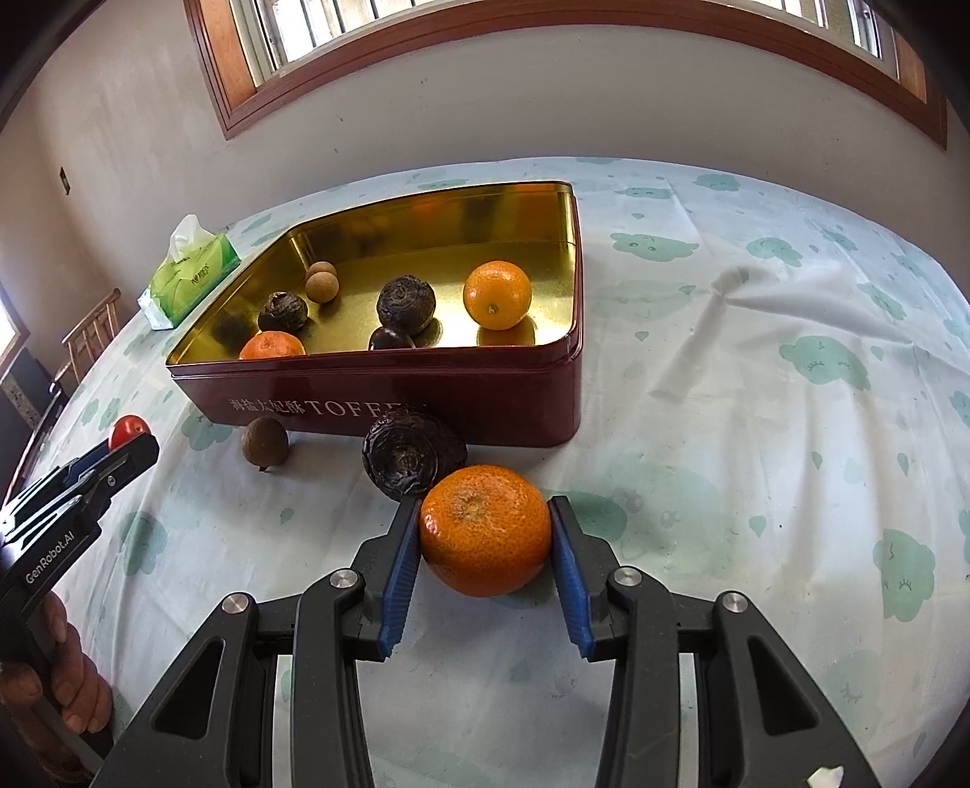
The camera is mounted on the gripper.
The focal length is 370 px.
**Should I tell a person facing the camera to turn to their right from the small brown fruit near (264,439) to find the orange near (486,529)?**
no

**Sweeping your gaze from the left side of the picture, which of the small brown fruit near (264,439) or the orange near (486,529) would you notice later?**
the orange

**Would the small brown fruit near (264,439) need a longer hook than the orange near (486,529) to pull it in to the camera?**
yes

